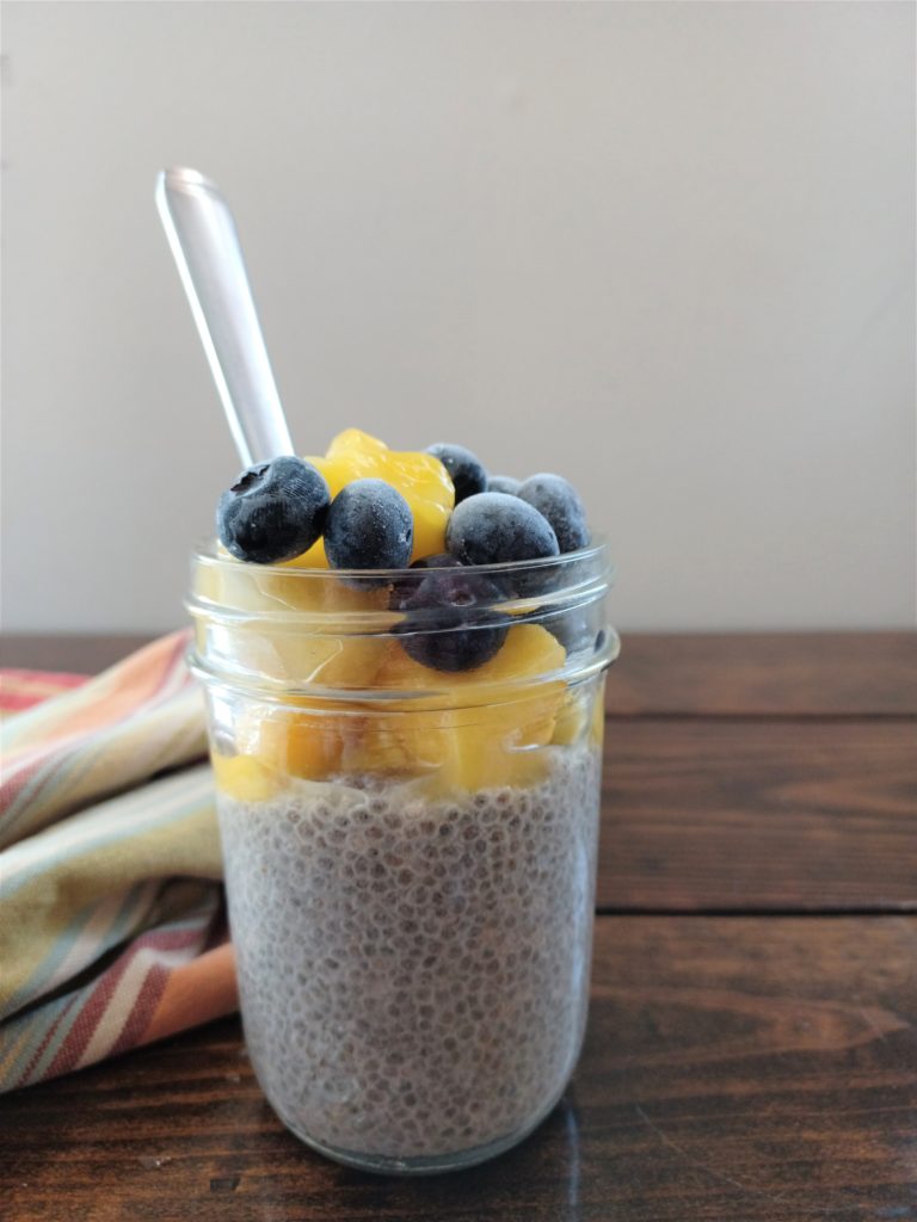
the chia pudding seen at x=413, y=956 span across	77 mm
the glass jar seen at x=408, y=846 width	73 mm
the mango chunk seen at x=469, y=717 breadth	32 mm
the blueberry seen at x=450, y=616 span across	21 mm
the mango chunk seen at x=469, y=717 length	45 mm
straight-line distance the jar rim seen at x=391, y=575 to the blueberry seen at x=450, y=616	13 mm
